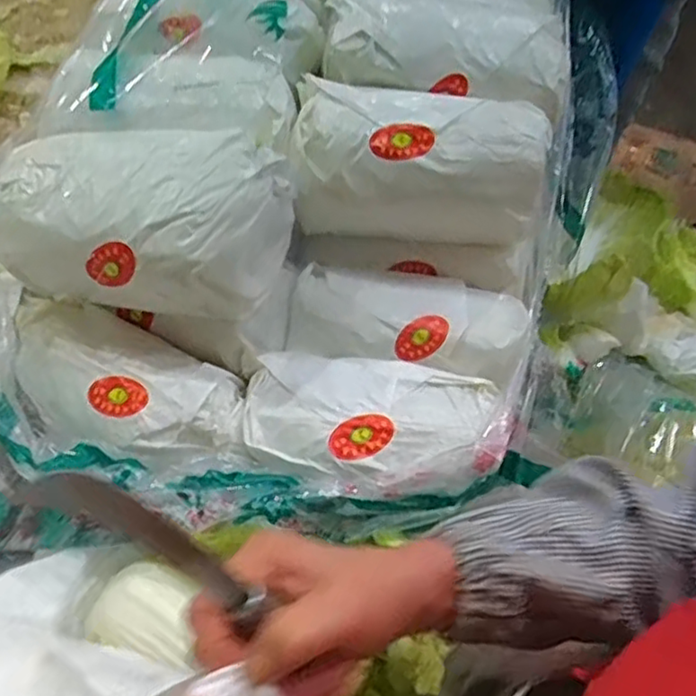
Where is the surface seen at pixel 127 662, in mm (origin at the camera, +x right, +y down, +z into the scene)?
(-107, 152, 325)

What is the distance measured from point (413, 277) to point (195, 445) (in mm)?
227

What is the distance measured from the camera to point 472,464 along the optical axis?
0.47 m

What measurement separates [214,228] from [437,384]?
19.7cm

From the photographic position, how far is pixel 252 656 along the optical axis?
0.29 m

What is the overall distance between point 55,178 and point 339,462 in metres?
0.28

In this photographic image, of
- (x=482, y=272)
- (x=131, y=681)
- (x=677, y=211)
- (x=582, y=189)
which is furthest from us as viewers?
(x=677, y=211)

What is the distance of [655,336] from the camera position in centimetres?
76.8

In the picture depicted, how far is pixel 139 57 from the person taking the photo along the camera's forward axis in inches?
21.62

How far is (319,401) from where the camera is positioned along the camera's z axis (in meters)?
0.49

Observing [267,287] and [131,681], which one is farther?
[267,287]

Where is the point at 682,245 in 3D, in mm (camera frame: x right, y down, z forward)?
(476, -145, 967)

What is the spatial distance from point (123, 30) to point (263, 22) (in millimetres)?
115

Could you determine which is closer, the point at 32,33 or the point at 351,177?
the point at 351,177

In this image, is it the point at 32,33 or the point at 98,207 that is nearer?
the point at 98,207

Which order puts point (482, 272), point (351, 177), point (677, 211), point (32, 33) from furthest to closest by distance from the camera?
point (677, 211), point (32, 33), point (482, 272), point (351, 177)

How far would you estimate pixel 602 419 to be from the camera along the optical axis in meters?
0.71

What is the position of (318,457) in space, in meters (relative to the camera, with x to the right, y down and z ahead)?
(-0.021, 0.077, 0.474)

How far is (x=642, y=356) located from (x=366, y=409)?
1.396ft

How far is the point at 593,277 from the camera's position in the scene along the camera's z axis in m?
0.80

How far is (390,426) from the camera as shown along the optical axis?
18.91 inches

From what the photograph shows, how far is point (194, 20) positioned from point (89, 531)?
0.42 metres

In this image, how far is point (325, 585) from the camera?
12.10 inches
